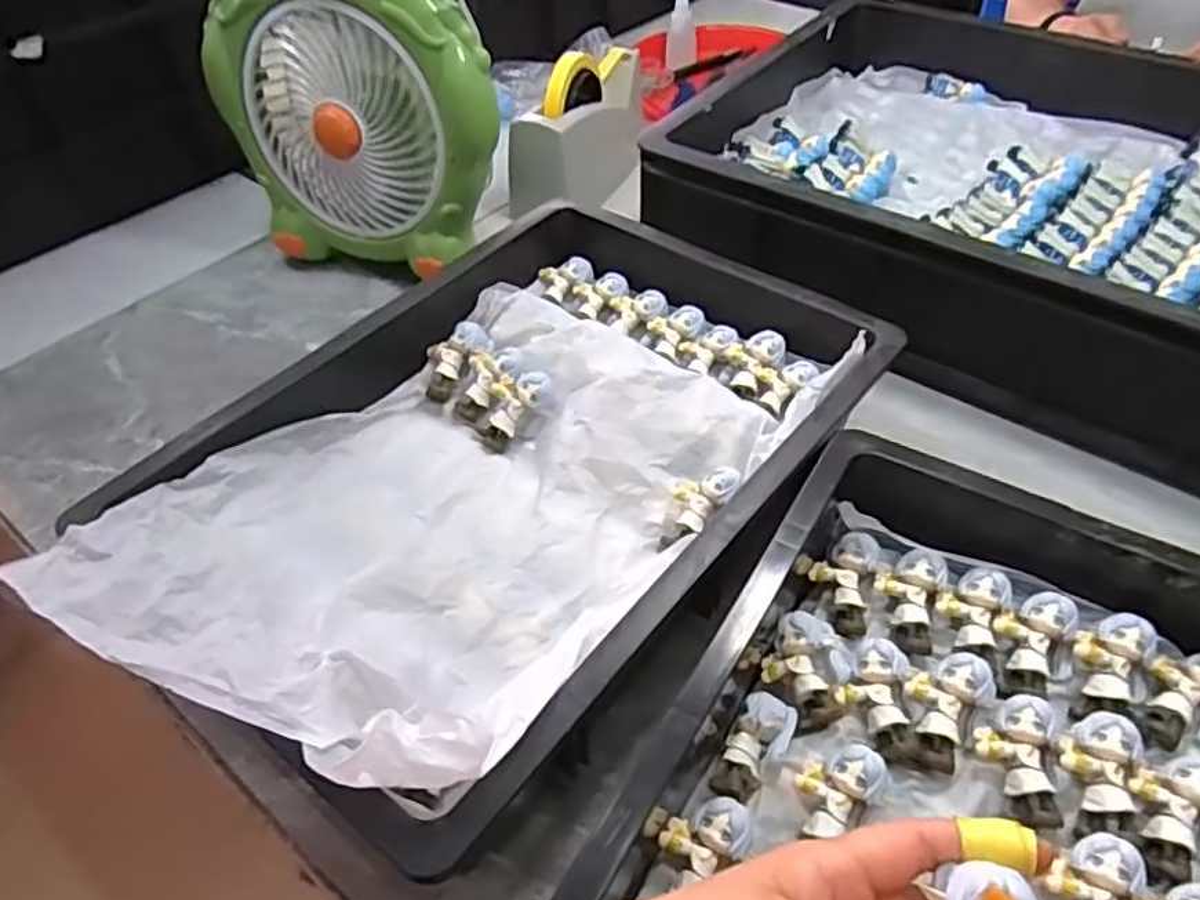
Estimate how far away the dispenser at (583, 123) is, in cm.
80.2
